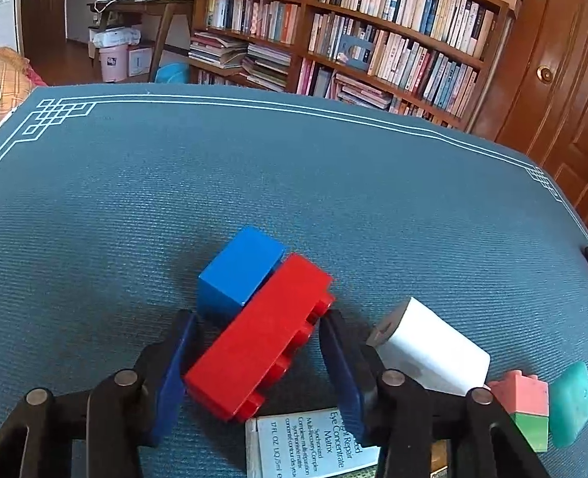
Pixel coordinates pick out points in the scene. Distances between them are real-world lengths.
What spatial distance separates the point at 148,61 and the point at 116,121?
8.615 ft

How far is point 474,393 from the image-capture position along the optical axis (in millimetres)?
69

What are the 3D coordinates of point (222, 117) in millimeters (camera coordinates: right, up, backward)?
(-60, 105, -250)

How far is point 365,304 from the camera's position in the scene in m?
0.155

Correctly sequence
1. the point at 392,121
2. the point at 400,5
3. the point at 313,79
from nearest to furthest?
the point at 392,121 < the point at 400,5 < the point at 313,79

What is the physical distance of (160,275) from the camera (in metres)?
0.137

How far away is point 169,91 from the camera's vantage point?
0.271 meters

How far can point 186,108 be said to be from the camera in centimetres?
25.2

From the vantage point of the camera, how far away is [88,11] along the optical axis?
96.71 inches

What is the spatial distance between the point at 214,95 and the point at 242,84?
1.436 meters

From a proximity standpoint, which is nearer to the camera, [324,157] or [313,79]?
[324,157]

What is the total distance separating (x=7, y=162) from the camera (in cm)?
15.9

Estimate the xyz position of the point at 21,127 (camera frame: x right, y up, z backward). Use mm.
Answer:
(-245, 105, -190)

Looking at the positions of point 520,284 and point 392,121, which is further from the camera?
point 392,121

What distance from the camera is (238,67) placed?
4.964 ft

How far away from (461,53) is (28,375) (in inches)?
50.97

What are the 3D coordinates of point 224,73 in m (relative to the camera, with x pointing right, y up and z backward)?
(-0.356, 0.900, -1.500)

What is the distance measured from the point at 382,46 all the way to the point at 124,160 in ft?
4.071

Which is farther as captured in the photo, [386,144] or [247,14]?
[247,14]

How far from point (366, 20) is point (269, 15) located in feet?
1.792

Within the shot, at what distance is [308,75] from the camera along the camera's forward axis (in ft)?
4.375

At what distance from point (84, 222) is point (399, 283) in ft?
0.591

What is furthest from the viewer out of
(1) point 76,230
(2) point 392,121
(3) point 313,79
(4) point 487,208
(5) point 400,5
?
(3) point 313,79
